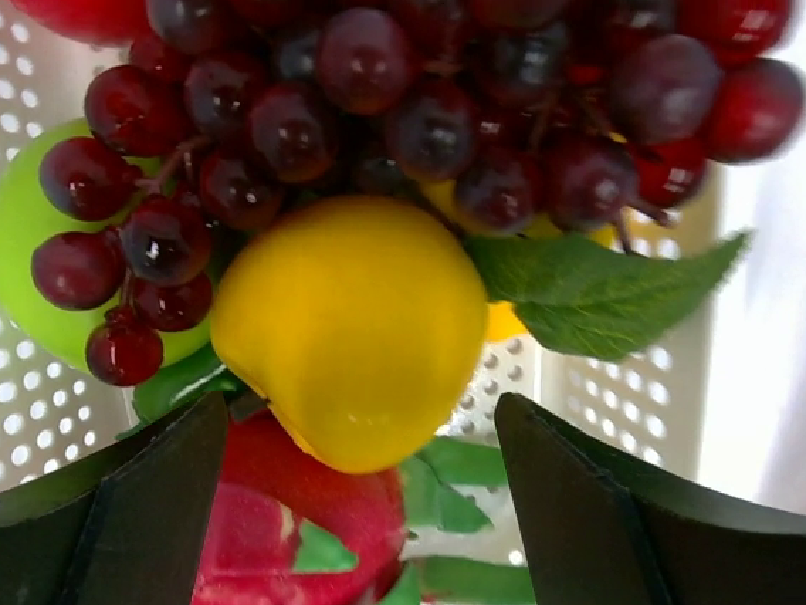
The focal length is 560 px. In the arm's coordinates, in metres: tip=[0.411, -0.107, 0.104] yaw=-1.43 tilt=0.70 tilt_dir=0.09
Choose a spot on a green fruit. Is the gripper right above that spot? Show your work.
Green fruit: pixel (16, 235)
Where the gripper would land: (365, 410)
Offset right in the image ≈ -0.097 m
Offset up in the image ≈ 0.046 m
Image right, in the arm's axes = (cos(yaw), sin(yaw)) = (cos(-1.43), sin(-1.43)) = (0.140, -0.990)
Image up, in the arm's axes = (-sin(yaw), cos(yaw)) = (0.990, 0.140)
Move = offset right * image right + offset up * image up = -0.097 * (0.140, -0.990) + 0.046 * (0.990, 0.140) = (0.032, 0.102) m
New position = tip + move = (0.411, -0.107) + (0.032, 0.102) = (0.443, -0.005) m
Length of the move = sqrt(0.032^2 + 0.102^2) = 0.107 m
Lined up (within 0.02 m)? 0.107 >= 0.02, so no
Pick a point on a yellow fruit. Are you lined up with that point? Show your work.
Yellow fruit: pixel (349, 327)
Where the gripper would land: (365, 410)
Offset right in the image ≈ -0.005 m
Offset up in the image ≈ 0.024 m
Image right, in the arm's axes = (cos(yaw), sin(yaw)) = (cos(-1.43), sin(-1.43)) = (0.140, -0.990)
Image up, in the arm's axes = (-sin(yaw), cos(yaw)) = (0.990, 0.140)
Move = offset right * image right + offset up * image up = -0.005 * (0.140, -0.990) + 0.024 * (0.990, 0.140) = (0.023, 0.008) m
New position = tip + move = (0.411, -0.107) + (0.023, 0.008) = (0.434, -0.099) m
Length of the move = sqrt(0.023^2 + 0.008^2) = 0.024 m
Lined up (within 0.02 m)? 0.024 >= 0.02, so no
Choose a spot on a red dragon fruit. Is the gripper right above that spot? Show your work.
Red dragon fruit: pixel (285, 547)
Where the gripper would land: (365, 410)
Offset right in the image ≈ -0.022 m
Offset up in the image ≈ -0.041 m
Image right, in the arm's axes = (cos(yaw), sin(yaw)) = (cos(-1.43), sin(-1.43)) = (0.140, -0.990)
Image up, in the arm's axes = (-sin(yaw), cos(yaw)) = (0.990, 0.140)
Move = offset right * image right + offset up * image up = -0.022 * (0.140, -0.990) + (-0.041) * (0.990, 0.140) = (-0.044, 0.016) m
New position = tip + move = (0.411, -0.107) + (-0.044, 0.016) = (0.367, -0.091) m
Length of the move = sqrt((-0.044)^2 + 0.016^2) = 0.047 m
Lined up (within 0.02 m)? 0.047 >= 0.02, so no
